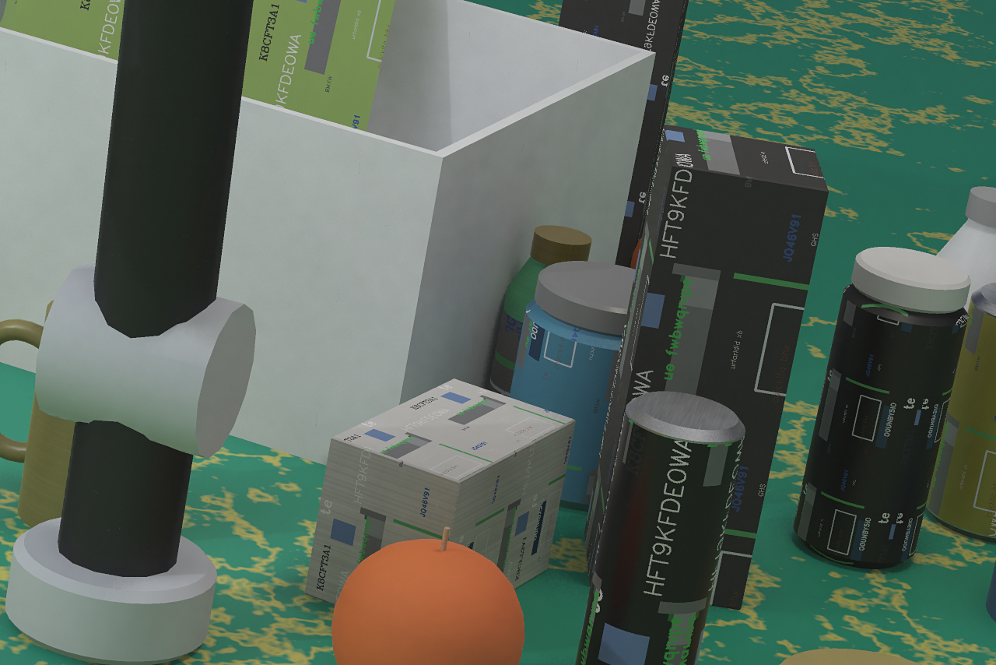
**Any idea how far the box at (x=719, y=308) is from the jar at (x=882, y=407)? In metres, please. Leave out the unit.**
0.14

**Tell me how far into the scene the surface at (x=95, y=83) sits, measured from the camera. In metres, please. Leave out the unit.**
1.90

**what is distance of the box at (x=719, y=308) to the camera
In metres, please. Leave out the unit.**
1.77

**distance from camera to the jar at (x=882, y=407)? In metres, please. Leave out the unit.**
1.87

